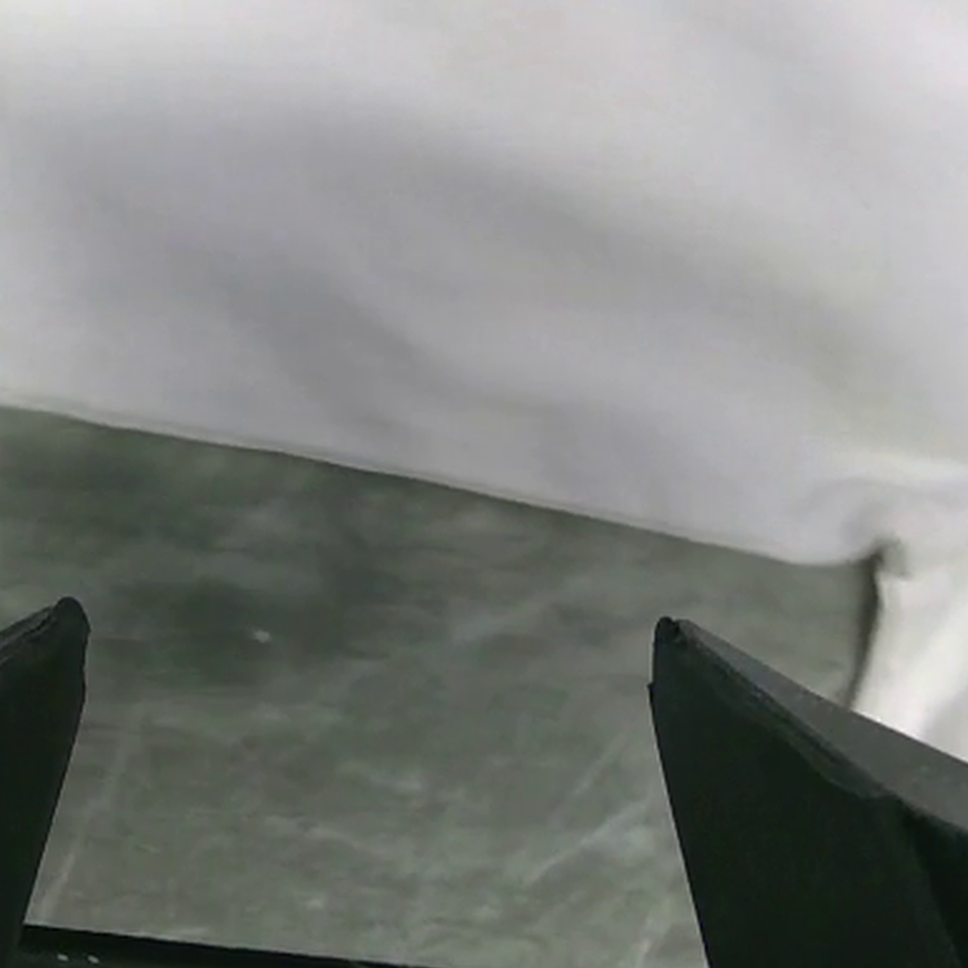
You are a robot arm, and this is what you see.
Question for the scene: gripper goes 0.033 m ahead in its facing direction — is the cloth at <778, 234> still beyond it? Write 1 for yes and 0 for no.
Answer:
1
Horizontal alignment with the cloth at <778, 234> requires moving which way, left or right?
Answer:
right
